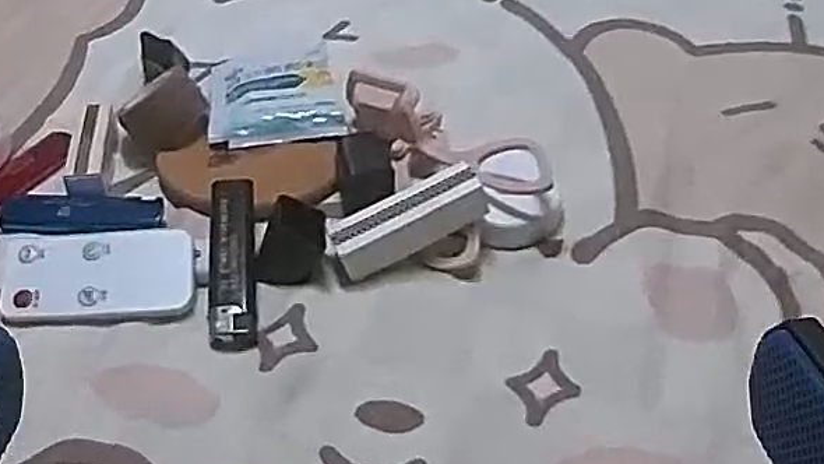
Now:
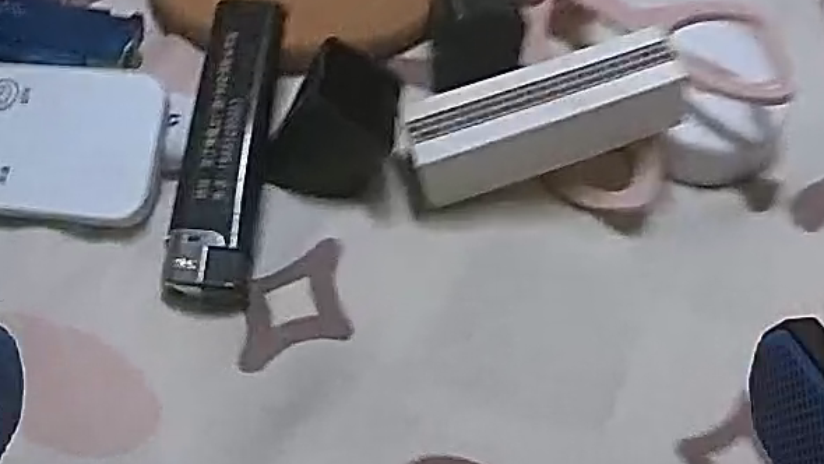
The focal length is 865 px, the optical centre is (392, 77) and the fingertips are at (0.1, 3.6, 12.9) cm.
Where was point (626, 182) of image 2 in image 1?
[461, 251]
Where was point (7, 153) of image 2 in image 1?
[103, 283]
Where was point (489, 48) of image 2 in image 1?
[373, 189]
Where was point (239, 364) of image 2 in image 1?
[259, 369]
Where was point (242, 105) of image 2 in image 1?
[237, 239]
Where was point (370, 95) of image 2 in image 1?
[310, 223]
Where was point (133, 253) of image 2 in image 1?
[189, 326]
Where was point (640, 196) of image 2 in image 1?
[470, 258]
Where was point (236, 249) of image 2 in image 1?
[247, 314]
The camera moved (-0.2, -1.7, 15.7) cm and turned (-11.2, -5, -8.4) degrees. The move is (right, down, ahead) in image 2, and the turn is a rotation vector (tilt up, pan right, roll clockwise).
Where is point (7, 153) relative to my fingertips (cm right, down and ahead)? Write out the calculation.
Same point in image 1: (103, 283)
Lens distortion: large, but it has little effect on this depth
With the camera's turn undone = (103, 283) rotated by (11.2, 5, 8.4) degrees = (177, 71)
Parallax in x = 177 - 7 = 170 px
Pixels from centre = 177 - 392 = -215 px
Depth = (focal length * move right - pixels from centre * move ahead) / parallax = (865 * (-0.2) - (-215) * 15.7) / 170 = (-173 - (-3375.5)) / 170 = 3202.5 / 170 = 18.8 cm
Right of the camera ~ -9.1 cm
Down from the camera ~ 1.8 cm
Offset = (right, down, depth) - fingertips = (-9.1, 1.8, 18.8) - (0.1, 3.6, 12.9) = (-9.2, -1.8, 5.9) cm
Between the fingers? no
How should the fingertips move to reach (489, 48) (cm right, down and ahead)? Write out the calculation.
Same point in image 1: (373, 189)
Lens distortion: small
With the camera's turn undone = (373, 189) rotated by (11.2, 5, 8.4) degrees = (445, 21)
Parallax in x = 445 - 489 = -44 px
Pixels from centre = 445 - 392 = 53 px
Depth = (focal length * move right - pixels from centre * move ahead) / parallax = (865 * (-0.2) - 53 * 15.7) / (-44) = (-173 - 832.1) / (-44) = -1005.1 / (-44) = 22.8 cm
Right of the camera = (x - centre x) * depth / focal length = (489 - 392) * 22.8 / 865 = 2.6 cm
Down from the camera = (y - centre y) * depth / focal length = (48 - 77) * 22.8 / 865 = -0.8 cm
Offset = (right, down, depth) - fingertips = (2.6, -0.8, 22.8) - (0.1, 3.6, 12.9) = (2.5, -4.4, 9.9) cm
Between the fingers? no
